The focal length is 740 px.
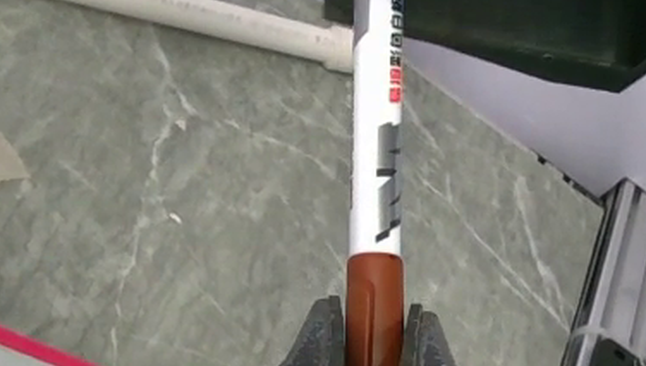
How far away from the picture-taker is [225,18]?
21.84 inches

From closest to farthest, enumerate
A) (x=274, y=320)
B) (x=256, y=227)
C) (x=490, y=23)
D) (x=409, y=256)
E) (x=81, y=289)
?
(x=490, y=23), (x=81, y=289), (x=274, y=320), (x=256, y=227), (x=409, y=256)

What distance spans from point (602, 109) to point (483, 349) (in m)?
0.269

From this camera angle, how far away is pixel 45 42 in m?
0.510

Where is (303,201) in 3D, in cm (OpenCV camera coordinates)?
(-1.2, 1.4, 51.7)

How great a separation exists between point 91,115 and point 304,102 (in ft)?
0.506

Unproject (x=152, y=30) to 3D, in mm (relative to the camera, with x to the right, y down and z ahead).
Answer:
(-118, -107, 551)

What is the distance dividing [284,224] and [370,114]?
1.169ft

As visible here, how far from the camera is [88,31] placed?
1.732 feet

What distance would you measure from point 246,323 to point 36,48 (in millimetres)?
223

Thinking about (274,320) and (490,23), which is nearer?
(490,23)

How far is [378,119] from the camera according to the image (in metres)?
0.147

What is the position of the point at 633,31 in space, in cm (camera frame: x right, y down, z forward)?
(8.0, -3.9, 18.5)

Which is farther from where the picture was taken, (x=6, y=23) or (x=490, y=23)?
(x=6, y=23)

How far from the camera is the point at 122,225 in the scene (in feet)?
1.493

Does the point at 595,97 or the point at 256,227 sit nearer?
the point at 256,227

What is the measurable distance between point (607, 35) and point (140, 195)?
342mm

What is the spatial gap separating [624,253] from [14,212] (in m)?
0.471

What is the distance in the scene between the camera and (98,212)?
45.4cm

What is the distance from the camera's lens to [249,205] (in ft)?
1.630

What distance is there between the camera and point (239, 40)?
56.8cm

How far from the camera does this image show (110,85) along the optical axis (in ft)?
1.672

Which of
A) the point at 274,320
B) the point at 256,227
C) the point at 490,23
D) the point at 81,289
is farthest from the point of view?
the point at 256,227
